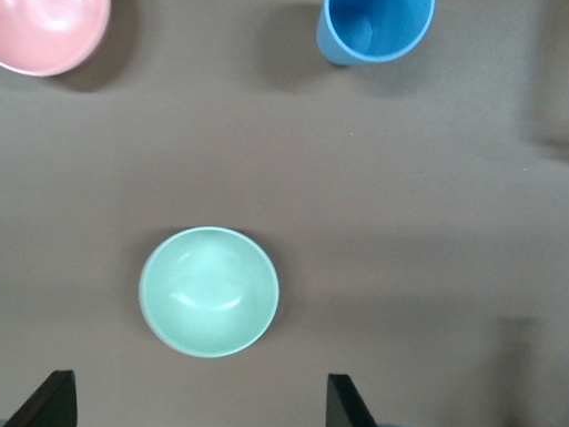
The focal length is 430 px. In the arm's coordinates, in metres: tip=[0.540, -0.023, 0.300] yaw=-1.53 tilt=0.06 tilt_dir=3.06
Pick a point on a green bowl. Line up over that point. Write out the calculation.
Green bowl: at (210, 293)
Going straight down, the gripper lands at: (222, 235)
Gap right in the picture ≈ -0.015 m
Gap up in the picture ≈ -0.066 m
Picture right, in the arm's axes = (cos(yaw), sin(yaw)) = (cos(-1.53), sin(-1.53)) = (0.041, -0.999)
Picture up, in the arm's axes = (-sin(yaw), cos(yaw)) = (0.999, 0.041)
Move = gap right × picture right + gap up × picture up = -0.015 × (0.041, -0.999) + (-0.066) × (0.999, 0.041) = (-0.067, 0.012) m
New position = tip + move = (0.540, -0.023) + (-0.067, 0.012) = (0.473, -0.011) m
Distance to move = √((-0.067)² + 0.012²) = 0.068 m
Already lined up (within 0.02 m)? 0.068 ≥ 0.02, so no
